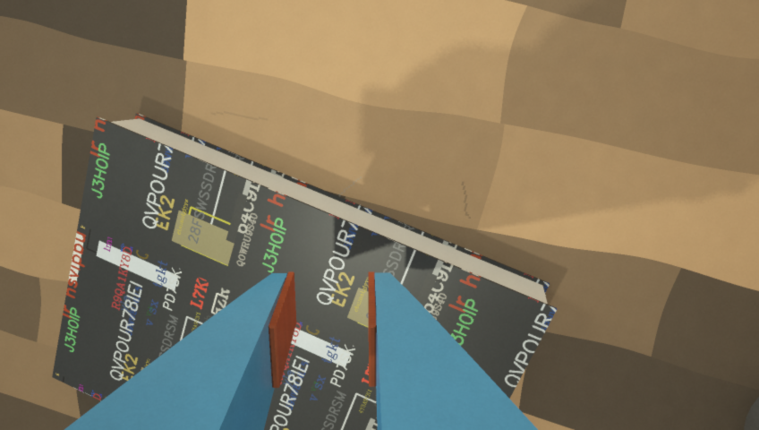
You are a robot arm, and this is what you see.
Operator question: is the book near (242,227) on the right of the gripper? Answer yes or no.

no

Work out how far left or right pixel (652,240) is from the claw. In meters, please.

0.109m right, roughly.

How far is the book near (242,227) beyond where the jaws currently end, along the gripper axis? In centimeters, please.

About 3.9cm along the axis.

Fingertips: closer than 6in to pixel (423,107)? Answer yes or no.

yes

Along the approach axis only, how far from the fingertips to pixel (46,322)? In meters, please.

Around 0.086m to go.

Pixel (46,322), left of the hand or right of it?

Left, judging by the image.

